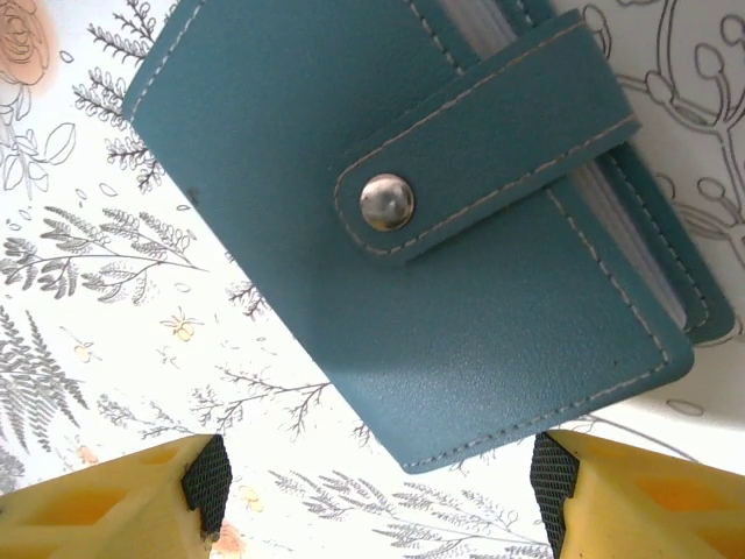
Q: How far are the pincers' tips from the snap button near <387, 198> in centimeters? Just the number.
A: 5.2
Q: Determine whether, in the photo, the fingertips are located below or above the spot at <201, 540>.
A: above
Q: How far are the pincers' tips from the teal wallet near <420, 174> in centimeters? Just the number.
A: 5.6
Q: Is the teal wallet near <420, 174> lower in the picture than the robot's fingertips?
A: no
